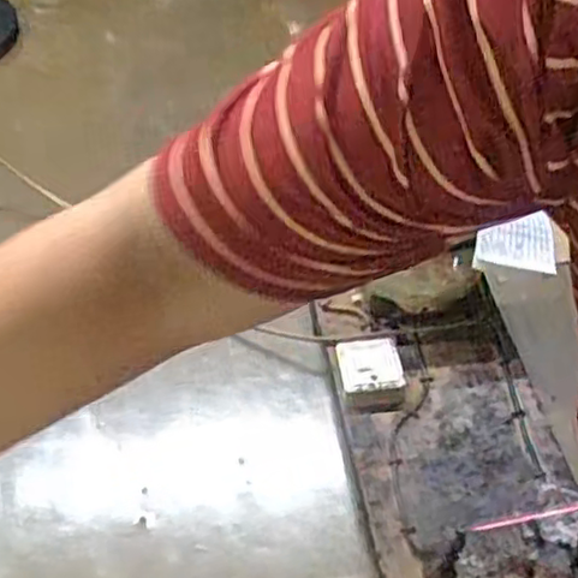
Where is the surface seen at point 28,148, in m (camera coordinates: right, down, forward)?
(-0.360, -0.193, 1.053)

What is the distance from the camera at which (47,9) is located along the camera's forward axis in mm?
1072

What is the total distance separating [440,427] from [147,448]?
0.223m

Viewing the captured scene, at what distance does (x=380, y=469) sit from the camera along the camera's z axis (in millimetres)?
553

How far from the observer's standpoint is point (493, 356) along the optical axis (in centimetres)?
61.9

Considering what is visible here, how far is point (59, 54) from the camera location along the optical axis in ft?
3.543

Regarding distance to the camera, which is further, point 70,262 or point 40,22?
point 40,22

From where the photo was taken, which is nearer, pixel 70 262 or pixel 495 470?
pixel 70 262

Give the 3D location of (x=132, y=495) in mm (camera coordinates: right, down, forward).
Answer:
(-117, 155, 566)

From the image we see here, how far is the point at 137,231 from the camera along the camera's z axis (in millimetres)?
319

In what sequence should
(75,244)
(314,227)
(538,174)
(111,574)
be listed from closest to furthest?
(538,174)
(314,227)
(75,244)
(111,574)

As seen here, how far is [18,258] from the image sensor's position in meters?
0.314

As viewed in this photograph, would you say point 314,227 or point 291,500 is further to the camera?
point 291,500

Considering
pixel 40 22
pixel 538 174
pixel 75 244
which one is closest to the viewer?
pixel 538 174

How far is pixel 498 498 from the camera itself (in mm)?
533

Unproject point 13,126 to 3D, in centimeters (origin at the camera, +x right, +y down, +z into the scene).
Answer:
(-37.2, -21.9, 103.2)

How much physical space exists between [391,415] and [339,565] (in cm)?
11.6

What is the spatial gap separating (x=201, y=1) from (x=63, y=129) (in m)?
0.275

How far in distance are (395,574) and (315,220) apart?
303 millimetres

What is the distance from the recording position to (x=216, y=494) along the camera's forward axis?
57.5 cm

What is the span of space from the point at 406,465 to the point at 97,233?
0.326 metres

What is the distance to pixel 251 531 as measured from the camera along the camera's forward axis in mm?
556

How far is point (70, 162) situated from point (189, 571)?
72.1 centimetres
